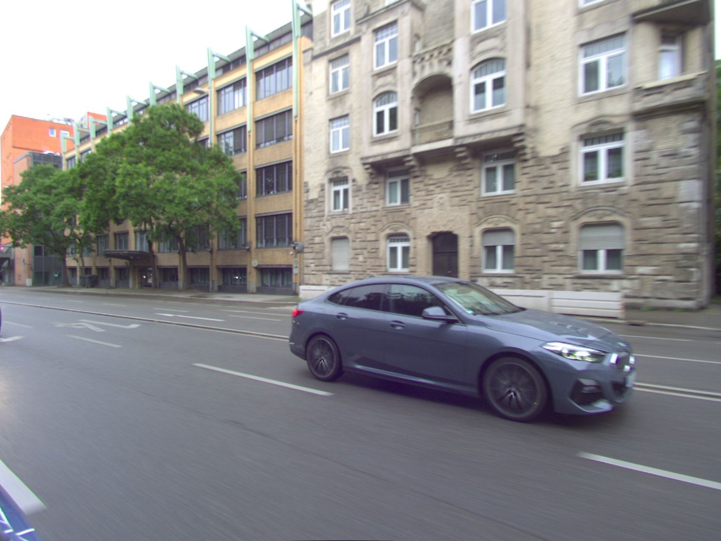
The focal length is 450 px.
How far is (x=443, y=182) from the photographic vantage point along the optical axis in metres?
21.2

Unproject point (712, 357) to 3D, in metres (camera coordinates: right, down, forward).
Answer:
(6.05, 1.46, 7.95)

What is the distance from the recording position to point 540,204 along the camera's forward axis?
60.5ft

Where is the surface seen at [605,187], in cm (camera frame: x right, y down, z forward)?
(911, -299, 1703)

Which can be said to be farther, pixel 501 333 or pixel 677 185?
pixel 677 185

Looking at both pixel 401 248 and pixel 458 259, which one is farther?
pixel 401 248

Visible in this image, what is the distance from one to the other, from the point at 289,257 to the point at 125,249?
1262 inches

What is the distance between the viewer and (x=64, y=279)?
6811cm

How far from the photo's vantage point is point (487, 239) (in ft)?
66.3

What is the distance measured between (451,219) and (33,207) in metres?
48.5

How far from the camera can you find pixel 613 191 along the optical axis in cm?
1681

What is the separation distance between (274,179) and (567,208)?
1088 inches

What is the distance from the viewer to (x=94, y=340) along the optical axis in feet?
34.2

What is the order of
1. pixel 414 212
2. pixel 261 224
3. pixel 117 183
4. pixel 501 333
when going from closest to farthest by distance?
1. pixel 501 333
2. pixel 414 212
3. pixel 117 183
4. pixel 261 224

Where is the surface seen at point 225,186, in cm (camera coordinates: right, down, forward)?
(-1027, -623, 3386)

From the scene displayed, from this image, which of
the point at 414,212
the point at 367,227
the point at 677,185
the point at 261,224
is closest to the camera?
the point at 677,185

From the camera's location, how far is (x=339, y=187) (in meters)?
25.8

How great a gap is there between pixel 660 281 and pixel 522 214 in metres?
5.41

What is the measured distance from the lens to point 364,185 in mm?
24320

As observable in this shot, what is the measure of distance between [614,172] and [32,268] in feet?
248

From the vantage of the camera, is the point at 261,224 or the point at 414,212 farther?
the point at 261,224

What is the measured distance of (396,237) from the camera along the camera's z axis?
2330 centimetres

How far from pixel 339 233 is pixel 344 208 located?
4.68ft
